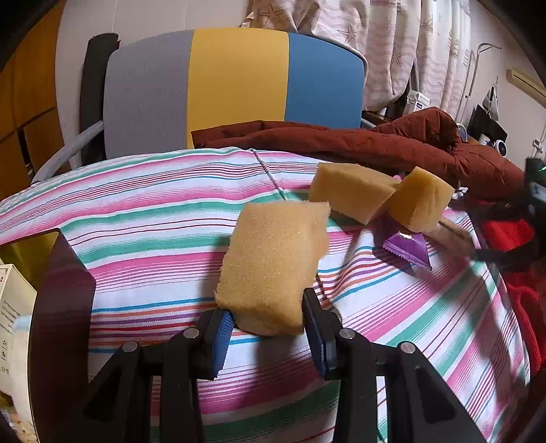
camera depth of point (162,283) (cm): 13
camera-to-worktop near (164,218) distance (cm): 17
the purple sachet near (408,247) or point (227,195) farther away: point (227,195)
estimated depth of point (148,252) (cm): 14
